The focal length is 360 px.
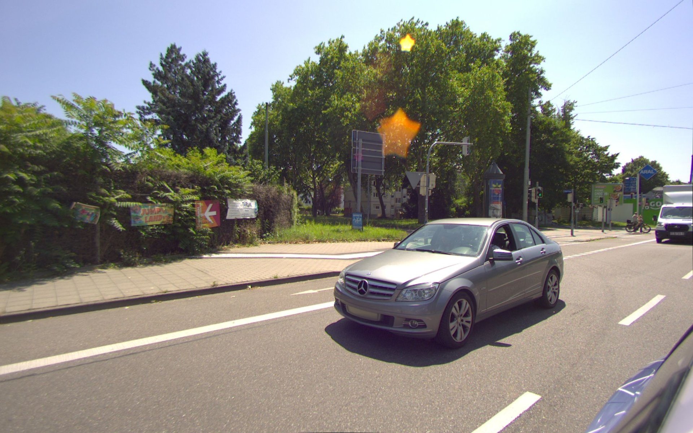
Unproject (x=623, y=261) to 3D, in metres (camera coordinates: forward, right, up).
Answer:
(11.48, 9.01, -1.53)

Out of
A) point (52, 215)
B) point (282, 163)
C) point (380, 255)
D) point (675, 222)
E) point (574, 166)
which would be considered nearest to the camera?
point (380, 255)

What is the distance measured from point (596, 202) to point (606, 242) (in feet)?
111

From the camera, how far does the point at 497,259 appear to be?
15.4 feet

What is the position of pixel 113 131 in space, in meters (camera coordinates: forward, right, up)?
(8.25, -5.26, 1.80)

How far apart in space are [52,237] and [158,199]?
2480 millimetres

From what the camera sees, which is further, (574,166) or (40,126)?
(574,166)

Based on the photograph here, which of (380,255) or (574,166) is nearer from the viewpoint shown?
(380,255)

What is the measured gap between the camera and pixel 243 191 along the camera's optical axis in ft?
42.7

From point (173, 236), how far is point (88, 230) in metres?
2.26

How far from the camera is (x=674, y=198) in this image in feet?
70.1

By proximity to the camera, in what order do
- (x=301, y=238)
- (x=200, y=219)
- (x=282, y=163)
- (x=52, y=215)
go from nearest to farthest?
(x=52, y=215)
(x=200, y=219)
(x=301, y=238)
(x=282, y=163)

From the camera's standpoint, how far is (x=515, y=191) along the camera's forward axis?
47225mm

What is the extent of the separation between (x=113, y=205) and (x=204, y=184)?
2.91 m

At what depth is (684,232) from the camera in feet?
63.0

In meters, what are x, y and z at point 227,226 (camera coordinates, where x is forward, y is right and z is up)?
(12.59, -4.02, -0.46)

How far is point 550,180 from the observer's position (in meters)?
46.1

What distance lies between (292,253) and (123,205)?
16.8ft

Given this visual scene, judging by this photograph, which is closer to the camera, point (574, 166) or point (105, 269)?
point (105, 269)

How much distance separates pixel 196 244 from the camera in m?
10.5

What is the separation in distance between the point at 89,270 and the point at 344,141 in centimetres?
2484

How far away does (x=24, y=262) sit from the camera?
7383 mm

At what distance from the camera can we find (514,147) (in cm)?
4663
